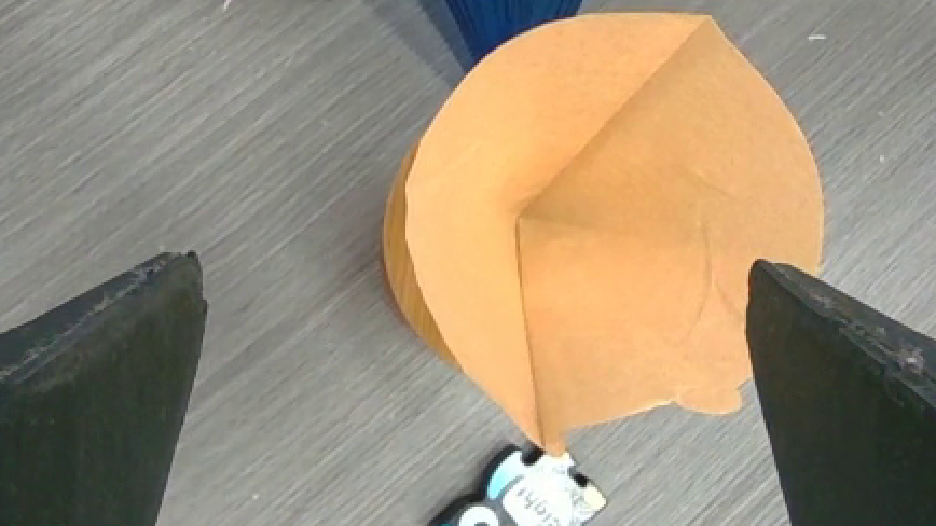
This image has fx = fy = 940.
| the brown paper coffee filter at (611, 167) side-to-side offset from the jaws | Right: 0.040 m |
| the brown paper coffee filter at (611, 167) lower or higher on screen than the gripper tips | Higher |
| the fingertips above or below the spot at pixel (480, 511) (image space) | Above |
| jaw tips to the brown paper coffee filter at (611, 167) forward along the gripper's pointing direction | 0.099 m |
